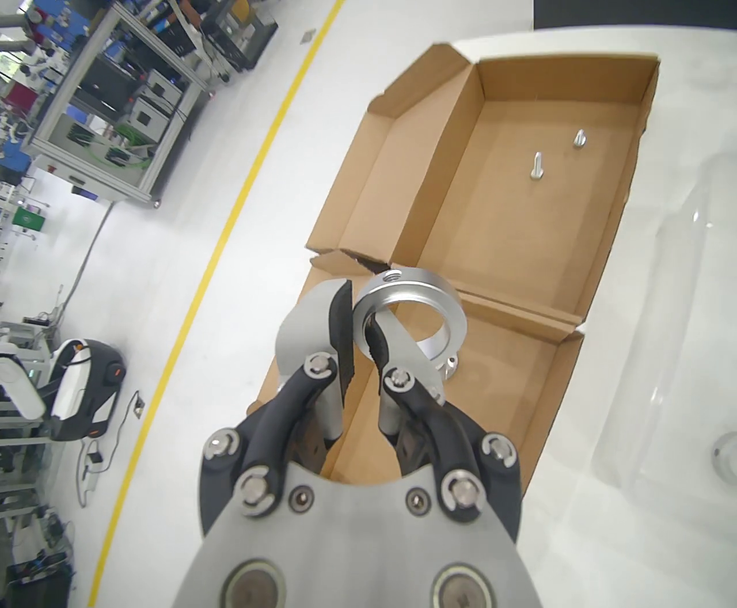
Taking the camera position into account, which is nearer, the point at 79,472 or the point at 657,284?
the point at 657,284

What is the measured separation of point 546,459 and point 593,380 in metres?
0.098

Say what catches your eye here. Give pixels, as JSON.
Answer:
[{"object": "metal collar ring", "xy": [409, 311]}, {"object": "held ring", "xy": [455, 316]}]

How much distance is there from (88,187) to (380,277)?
329.9 centimetres

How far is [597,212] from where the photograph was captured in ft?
1.010

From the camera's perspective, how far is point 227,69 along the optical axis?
2.313m

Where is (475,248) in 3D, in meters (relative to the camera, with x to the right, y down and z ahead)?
(0.156, -0.080, 0.369)

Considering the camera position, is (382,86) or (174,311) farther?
(174,311)

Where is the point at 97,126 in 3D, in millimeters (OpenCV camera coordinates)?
(-2223, -1530, 2127)

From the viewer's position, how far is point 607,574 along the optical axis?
0.232m

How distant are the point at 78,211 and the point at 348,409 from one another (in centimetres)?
493.7

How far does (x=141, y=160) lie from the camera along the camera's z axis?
2.218m

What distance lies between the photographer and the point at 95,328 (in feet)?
7.933

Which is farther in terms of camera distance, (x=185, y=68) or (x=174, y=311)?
(x=185, y=68)

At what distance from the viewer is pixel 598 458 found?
262 mm

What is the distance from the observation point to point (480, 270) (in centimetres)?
36.0

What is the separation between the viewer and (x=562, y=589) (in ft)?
0.805

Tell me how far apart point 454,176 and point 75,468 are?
3.361m
